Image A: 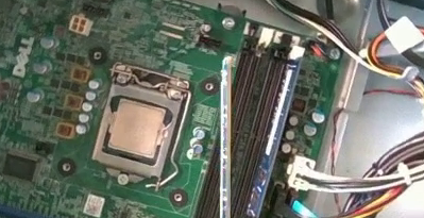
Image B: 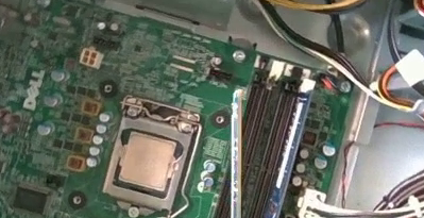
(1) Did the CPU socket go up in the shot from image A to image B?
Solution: No
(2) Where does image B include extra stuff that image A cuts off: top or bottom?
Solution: Top
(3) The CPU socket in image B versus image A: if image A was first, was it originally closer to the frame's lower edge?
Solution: No
